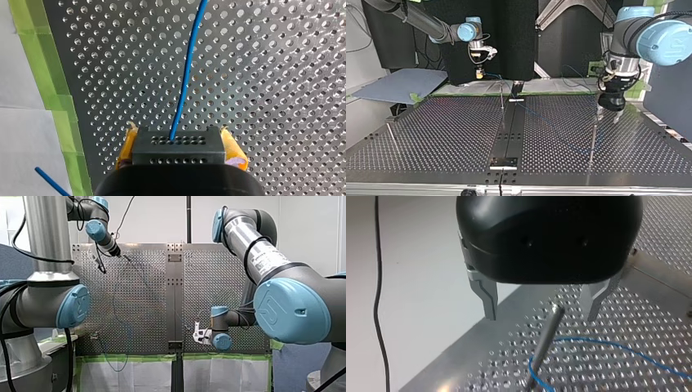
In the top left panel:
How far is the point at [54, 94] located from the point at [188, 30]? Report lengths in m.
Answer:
0.232 meters
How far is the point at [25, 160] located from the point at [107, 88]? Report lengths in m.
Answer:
0.242 meters
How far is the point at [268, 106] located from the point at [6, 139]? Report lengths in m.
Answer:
0.453 meters
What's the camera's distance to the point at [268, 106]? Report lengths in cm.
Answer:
35.1 centimeters
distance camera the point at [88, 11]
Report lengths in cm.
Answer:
32.4 centimeters
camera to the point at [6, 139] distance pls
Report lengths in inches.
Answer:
17.6 inches
